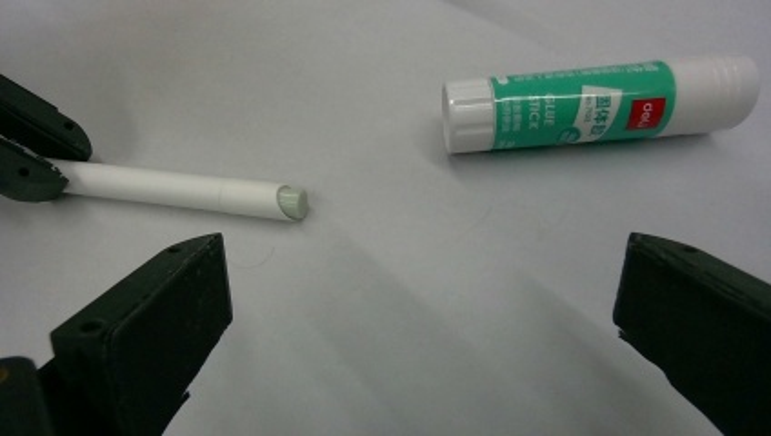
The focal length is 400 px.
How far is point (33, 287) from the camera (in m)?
0.136
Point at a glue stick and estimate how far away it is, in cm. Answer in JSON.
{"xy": [686, 95], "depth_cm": 12.3}
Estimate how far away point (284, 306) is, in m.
0.125
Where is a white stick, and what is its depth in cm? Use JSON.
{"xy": [231, 195], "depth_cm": 13.5}
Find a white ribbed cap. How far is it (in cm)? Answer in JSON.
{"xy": [466, 95], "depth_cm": 12.9}
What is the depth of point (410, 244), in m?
0.131
